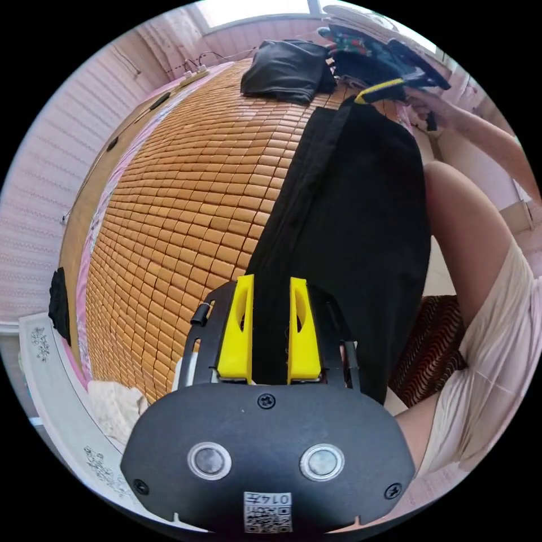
Camera-to-spot at (251,406) range?
A. 0.017 metres
B. 0.010 metres
C. 0.044 metres
D. 0.027 metres
C
Judge whether the spot at (300,389) lies more than 0.02 metres away from the camera.
A. No
B. Yes
B
Judging from the image, how far is the spot at (300,389) from the spot at (323,401), in m?
0.010 metres
The spot at (323,401) — depth?
A. 0.045 metres
B. 0.031 metres
A
